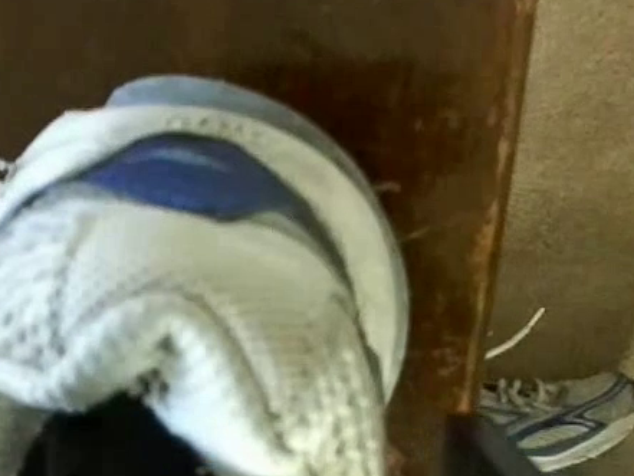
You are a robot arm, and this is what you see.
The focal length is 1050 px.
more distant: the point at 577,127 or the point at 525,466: the point at 577,127
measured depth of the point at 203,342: 13.2cm
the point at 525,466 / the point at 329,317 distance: 3.4cm
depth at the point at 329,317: 14.5cm
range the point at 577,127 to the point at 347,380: 86.9cm
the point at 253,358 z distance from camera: 13.5cm
